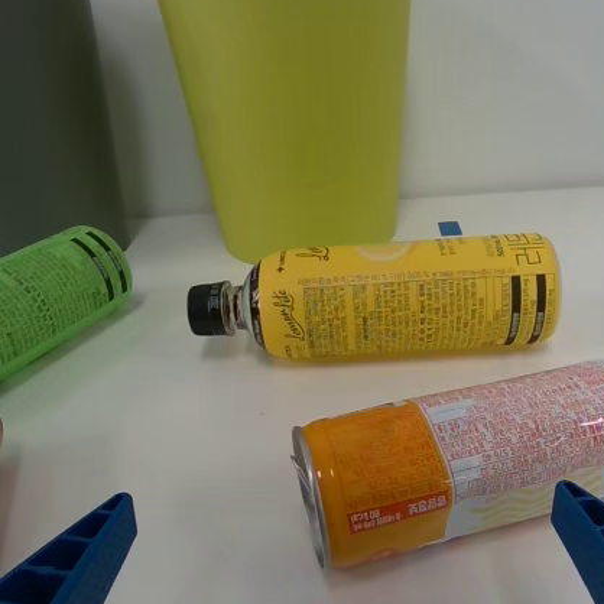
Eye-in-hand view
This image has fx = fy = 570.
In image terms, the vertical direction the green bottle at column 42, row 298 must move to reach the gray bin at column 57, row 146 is up.
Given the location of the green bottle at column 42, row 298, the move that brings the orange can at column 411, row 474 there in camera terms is 20.4 cm to the left, 7.0 cm up and 15.2 cm forward.
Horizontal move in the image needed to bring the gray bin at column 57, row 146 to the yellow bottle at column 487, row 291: right.
